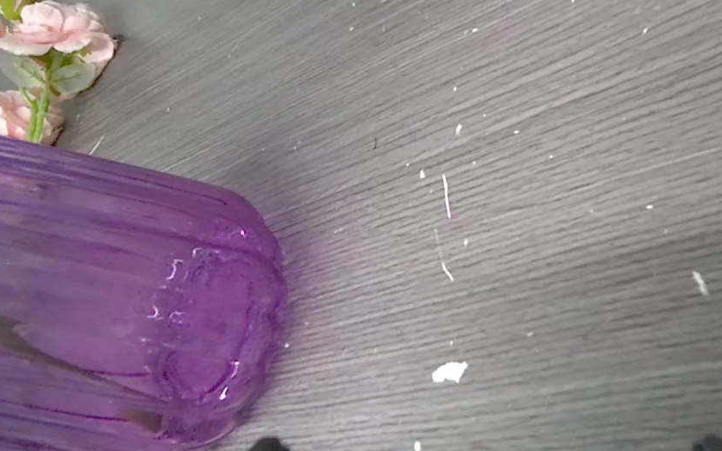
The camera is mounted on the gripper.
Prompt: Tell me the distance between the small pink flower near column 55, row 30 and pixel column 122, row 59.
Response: It comes to 4.1 cm.

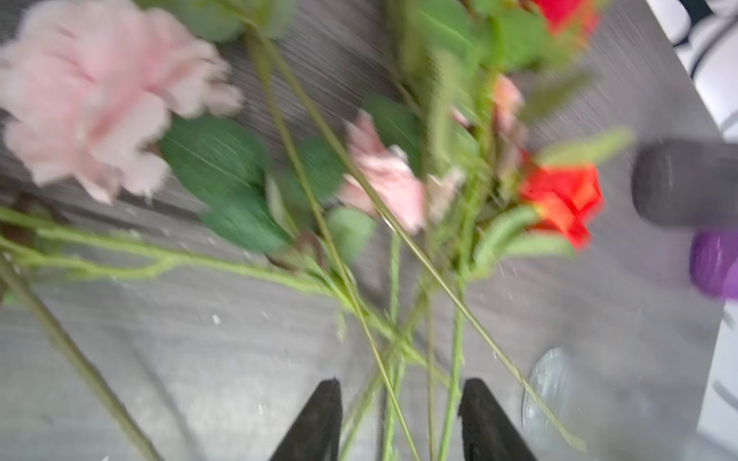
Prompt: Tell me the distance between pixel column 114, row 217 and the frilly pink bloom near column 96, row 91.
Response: It comes to 7.0 cm.

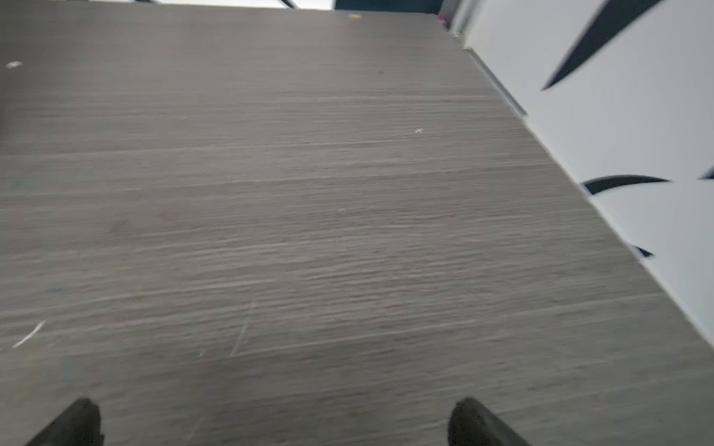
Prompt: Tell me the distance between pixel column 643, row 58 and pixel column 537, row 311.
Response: It comes to 23.8 cm.

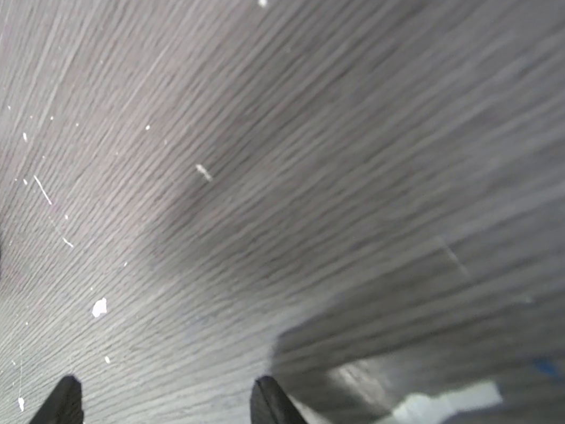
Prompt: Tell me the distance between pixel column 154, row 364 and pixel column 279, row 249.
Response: It comes to 7.1 cm.

